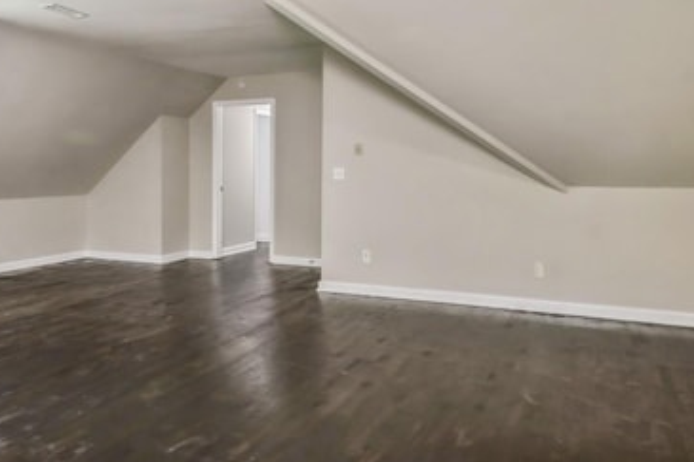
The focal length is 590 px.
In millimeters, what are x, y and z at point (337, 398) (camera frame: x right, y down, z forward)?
(-59, 843, 3114)

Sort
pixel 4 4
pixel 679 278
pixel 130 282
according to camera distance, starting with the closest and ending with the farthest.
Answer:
pixel 4 4 < pixel 679 278 < pixel 130 282

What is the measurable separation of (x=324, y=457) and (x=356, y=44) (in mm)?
2858

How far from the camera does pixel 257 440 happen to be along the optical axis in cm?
263

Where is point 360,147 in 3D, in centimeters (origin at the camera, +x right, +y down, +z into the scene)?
(11, -78, 534)

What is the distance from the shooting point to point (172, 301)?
5.17 meters

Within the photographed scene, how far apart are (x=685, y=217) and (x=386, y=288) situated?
2.41 meters

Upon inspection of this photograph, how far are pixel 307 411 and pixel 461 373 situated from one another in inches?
41.2

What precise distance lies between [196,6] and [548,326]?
3505 mm

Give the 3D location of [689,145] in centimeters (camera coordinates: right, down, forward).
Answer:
(235, -61, 419)

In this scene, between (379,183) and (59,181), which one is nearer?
(379,183)

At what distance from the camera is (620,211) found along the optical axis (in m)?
4.78

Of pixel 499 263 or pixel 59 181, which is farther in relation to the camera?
pixel 59 181

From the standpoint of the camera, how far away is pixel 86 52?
17.1 feet

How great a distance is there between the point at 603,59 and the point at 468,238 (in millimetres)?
1897

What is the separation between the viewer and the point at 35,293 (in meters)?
5.43

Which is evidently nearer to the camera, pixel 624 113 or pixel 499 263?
pixel 624 113

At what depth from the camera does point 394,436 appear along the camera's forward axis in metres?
2.72

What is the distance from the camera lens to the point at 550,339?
169 inches

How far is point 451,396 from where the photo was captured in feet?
10.5

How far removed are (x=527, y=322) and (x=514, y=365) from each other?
1.08m

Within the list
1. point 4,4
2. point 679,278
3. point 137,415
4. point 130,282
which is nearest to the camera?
point 137,415

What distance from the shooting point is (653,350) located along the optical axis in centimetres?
408
